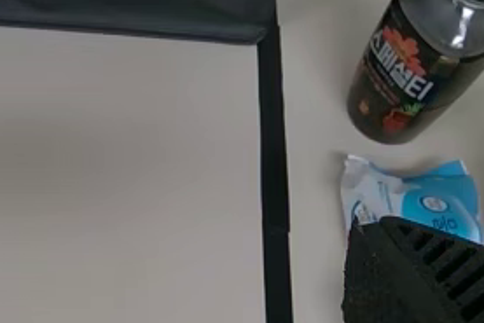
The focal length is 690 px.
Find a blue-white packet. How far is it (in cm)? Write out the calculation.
Pixel: (435, 196)
Edges: (340, 195), (478, 202)
Span in pixels = sqrt((478 - 340)^2 + (202 - 195)^2) = 138 px
True span ≈ 8.7 cm
Depth = focal length * true span / span in pixels = 690 * 8.7 / 138 = 43.5 cm
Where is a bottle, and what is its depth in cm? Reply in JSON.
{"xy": [448, 20], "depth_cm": 40.1}
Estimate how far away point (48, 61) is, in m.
0.513
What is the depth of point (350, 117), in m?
0.516
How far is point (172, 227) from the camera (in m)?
0.466
